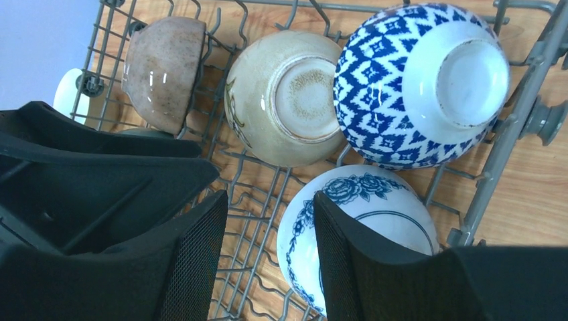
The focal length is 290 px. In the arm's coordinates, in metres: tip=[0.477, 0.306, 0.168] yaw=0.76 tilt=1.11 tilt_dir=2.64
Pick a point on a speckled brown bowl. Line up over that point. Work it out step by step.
Speckled brown bowl: at (164, 67)
Spot straight below the gripper: (354, 200)
Error right in the image ~ -0.138 m
Error up in the image ~ 0.120 m
Image right, in the arm's axes = (cos(yaw), sin(yaw)) = (cos(0.76), sin(0.76)) = (0.725, 0.689)
Image up, in the arm's axes = (-sin(yaw), cos(yaw)) = (-0.689, 0.725)
Move = error right * image right + error up * image up = -0.138 * (0.725, 0.689) + 0.120 * (-0.689, 0.725) = (-0.183, -0.008) m
Goal = tip + move = (0.477, 0.306) + (-0.183, -0.008) = (0.294, 0.298) m
Length of the move = sqrt((-0.183)**2 + (-0.008)**2) = 0.183 m
Already lined up (within 0.02 m)? 0.183 >= 0.02, so no
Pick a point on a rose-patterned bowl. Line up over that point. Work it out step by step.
Rose-patterned bowl: at (361, 193)
Spot straight below the gripper: (354, 200)
Error right in the image ~ 0.032 m
Error up in the image ~ 0.002 m
Image right, in the arm's axes = (cos(yaw), sin(yaw)) = (cos(0.76), sin(0.76)) = (0.725, 0.689)
Image up, in the arm's axes = (-sin(yaw), cos(yaw)) = (-0.689, 0.725)
Move = error right * image right + error up * image up = 0.032 * (0.725, 0.689) + 0.002 * (-0.689, 0.725) = (0.022, 0.023) m
Goal = tip + move = (0.477, 0.306) + (0.022, 0.023) = (0.499, 0.329) m
Length of the move = sqrt(0.022**2 + 0.023**2) = 0.032 m
Already lined up (within 0.02 m)? 0.032 >= 0.02, so no
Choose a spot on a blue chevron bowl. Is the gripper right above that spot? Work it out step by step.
Blue chevron bowl: at (416, 81)
Spot straight below the gripper: (354, 200)
Error right in the image ~ 0.070 m
Error up in the image ~ 0.062 m
Image right, in the arm's axes = (cos(yaw), sin(yaw)) = (cos(0.76), sin(0.76)) = (0.725, 0.689)
Image up, in the arm's axes = (-sin(yaw), cos(yaw)) = (-0.689, 0.725)
Move = error right * image right + error up * image up = 0.070 * (0.725, 0.689) + 0.062 * (-0.689, 0.725) = (0.008, 0.093) m
Goal = tip + move = (0.477, 0.306) + (0.008, 0.093) = (0.485, 0.399) m
Length of the move = sqrt(0.008**2 + 0.093**2) = 0.093 m
Lined up (within 0.02 m)? 0.093 >= 0.02, so no
